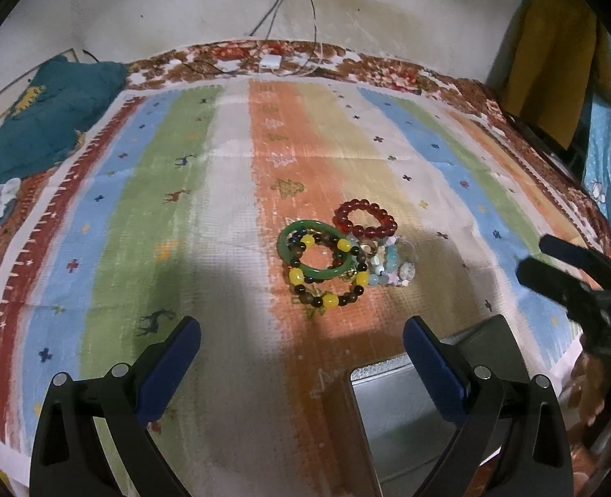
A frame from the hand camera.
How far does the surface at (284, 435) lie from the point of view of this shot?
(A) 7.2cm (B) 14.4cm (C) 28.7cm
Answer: B
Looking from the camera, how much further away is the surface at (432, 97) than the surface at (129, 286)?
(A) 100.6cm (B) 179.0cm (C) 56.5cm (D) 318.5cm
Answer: C
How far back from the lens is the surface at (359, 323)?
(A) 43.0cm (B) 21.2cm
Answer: B
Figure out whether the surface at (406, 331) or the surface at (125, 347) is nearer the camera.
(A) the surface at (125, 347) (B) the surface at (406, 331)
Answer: B
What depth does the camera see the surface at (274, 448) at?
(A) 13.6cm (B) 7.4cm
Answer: A
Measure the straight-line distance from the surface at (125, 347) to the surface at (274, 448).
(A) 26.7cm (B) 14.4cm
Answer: B
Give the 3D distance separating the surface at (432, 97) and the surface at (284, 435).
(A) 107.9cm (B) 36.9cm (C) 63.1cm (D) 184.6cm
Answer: A
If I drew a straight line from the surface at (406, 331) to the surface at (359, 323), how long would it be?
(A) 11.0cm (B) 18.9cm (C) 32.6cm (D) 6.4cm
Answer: A
